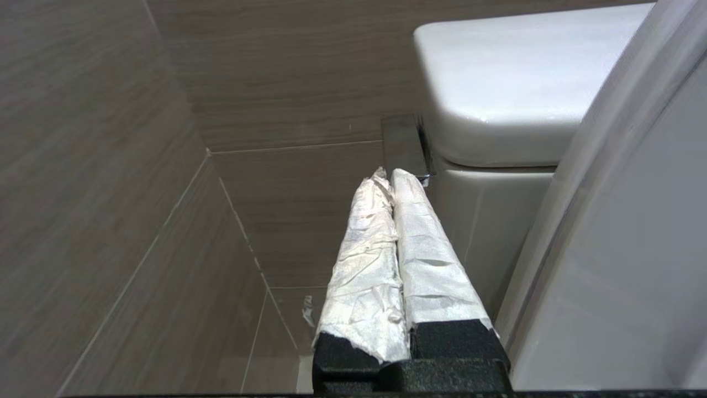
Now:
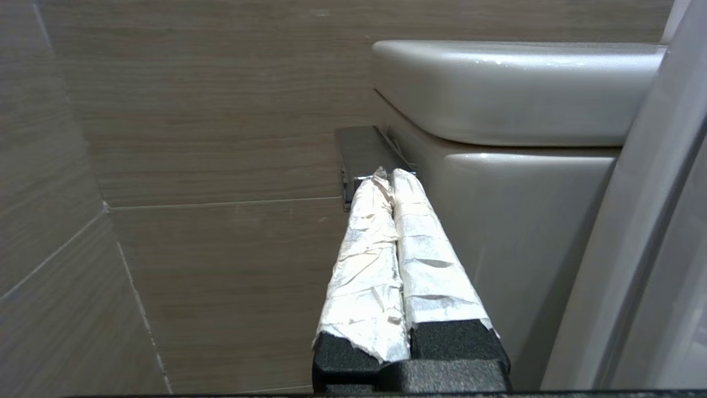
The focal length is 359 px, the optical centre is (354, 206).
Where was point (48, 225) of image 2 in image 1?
[177, 173]
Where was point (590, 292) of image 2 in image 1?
[521, 264]
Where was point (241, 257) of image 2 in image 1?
[312, 188]
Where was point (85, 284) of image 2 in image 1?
[204, 211]
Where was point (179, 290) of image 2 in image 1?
[266, 212]
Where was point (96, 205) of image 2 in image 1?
[202, 152]
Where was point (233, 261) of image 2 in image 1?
[306, 191]
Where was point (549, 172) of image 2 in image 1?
[510, 186]
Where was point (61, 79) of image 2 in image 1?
[167, 56]
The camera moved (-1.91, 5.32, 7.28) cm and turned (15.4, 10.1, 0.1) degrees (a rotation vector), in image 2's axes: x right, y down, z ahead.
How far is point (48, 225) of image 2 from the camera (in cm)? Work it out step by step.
Match in image 1: (177, 173)
Lens distortion: small
Corrected for the turn = (177, 173) rotated by (-15.4, -10.1, -0.1) degrees = (87, 273)
Shift in y = 273 - 225 = 48 px
Pixels from centre = 273 - 206 = 67 px
Depth = (focal length * move down - pixels from centre * move ahead) / shift = (359 * 5.32 - 67 * 7.28) / 48 = (1909.88 - 487.76) / 48 = 1422.12 / 48 = 29.6 cm
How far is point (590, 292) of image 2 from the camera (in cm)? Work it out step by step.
Match in image 1: (521, 264)
Lens distortion: small
Corrected for the turn = (521, 264) rotated by (-15.4, -10.1, -0.1) degrees = (459, 363)
Shift in x = 459 - 590 = -131 px
Pixels from centre = 459 - 354 = 105 px
Depth = (focal length * move right - pixels from centre * move ahead) / shift = (359 * (-1.91) - 105 * 7.28) / (-131) = (-685.69 - 764.4) / (-131) = -1450.09 / (-131) = 11.1 cm
